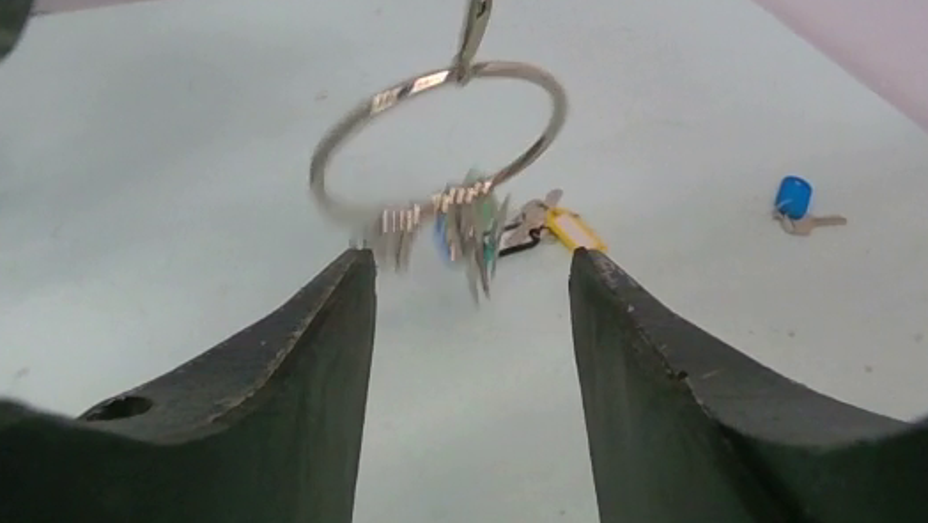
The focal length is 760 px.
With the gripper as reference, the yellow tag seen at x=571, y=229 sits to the right.
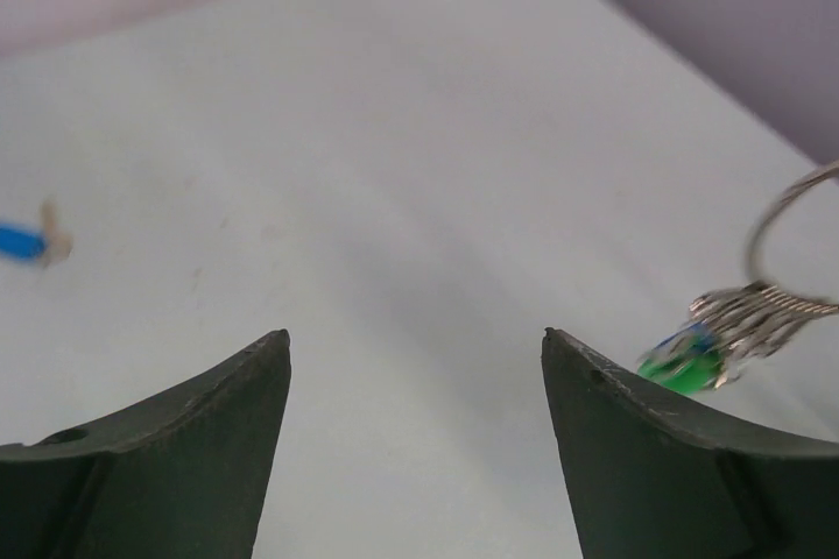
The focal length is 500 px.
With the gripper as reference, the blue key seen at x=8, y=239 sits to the left.
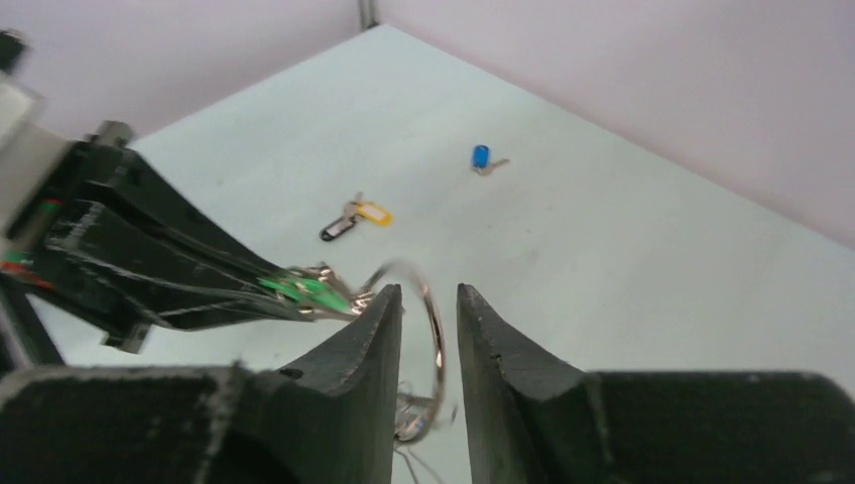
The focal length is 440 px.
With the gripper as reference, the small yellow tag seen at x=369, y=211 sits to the left.
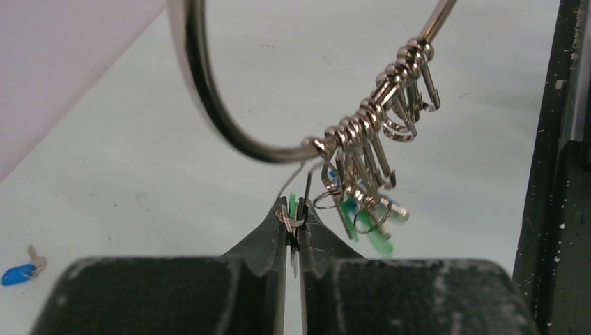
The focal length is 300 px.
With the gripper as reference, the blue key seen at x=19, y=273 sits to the left.
